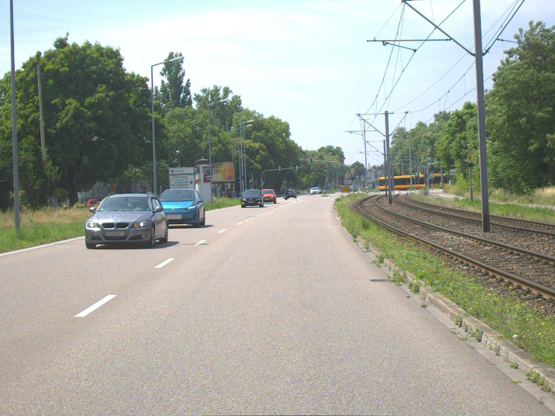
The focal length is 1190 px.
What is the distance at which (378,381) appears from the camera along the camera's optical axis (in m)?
9.24

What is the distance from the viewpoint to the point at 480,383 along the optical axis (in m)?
9.13

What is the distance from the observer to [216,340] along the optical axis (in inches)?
463

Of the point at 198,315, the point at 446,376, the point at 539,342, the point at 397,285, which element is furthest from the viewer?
the point at 397,285

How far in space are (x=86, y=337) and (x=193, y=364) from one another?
7.15ft

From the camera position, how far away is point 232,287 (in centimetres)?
1797

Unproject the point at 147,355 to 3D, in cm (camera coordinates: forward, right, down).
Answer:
(1082, -118, 133)

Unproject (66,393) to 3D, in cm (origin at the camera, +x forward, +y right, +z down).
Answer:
(868, -154, 134)

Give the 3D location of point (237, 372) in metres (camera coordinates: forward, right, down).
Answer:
(9.76, -0.33, 1.34)

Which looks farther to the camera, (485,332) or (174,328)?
(174,328)

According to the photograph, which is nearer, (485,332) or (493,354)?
(493,354)

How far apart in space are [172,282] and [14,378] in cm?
931

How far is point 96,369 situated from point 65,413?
2032 millimetres

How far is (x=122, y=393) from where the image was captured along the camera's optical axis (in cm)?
871

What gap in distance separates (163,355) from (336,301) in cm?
548

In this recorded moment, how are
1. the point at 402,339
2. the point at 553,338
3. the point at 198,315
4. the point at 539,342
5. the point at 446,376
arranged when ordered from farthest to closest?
the point at 198,315, the point at 402,339, the point at 553,338, the point at 539,342, the point at 446,376

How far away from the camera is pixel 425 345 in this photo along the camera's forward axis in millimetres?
11370

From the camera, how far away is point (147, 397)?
8575 millimetres

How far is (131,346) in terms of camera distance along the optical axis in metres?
11.2

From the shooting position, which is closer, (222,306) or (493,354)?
(493,354)

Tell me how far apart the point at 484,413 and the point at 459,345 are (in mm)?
3368

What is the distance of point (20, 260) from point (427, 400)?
17578mm

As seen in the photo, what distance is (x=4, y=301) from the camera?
15738mm
